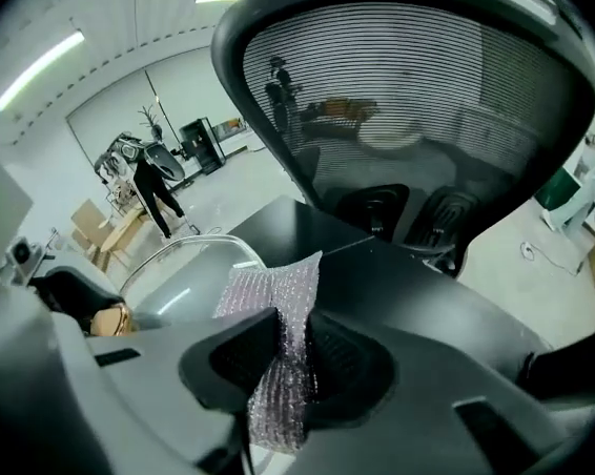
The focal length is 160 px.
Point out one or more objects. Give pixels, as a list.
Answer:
- silvery scrub cloth (270, 283)

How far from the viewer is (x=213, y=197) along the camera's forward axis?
2109 mm

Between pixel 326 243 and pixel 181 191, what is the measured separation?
3524 mm

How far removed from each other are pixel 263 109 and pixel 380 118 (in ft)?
0.44

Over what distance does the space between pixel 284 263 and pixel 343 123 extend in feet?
0.58

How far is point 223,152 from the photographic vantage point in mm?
3153

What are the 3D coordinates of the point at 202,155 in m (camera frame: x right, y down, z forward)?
(-1.951, -1.688, 2.723)

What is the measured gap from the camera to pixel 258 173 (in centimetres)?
229.9

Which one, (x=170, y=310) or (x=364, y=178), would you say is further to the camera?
(x=364, y=178)

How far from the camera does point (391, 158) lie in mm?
187

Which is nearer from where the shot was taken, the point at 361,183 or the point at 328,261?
the point at 328,261

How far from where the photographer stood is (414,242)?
337 mm

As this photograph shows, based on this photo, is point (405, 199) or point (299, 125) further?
point (405, 199)

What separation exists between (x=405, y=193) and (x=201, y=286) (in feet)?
1.13

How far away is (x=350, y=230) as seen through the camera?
0.18m

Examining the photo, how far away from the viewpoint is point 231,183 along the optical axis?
2.28 metres

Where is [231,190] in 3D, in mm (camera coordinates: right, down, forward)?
(-938, -667, 2107)

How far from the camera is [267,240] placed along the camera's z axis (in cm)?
20.4
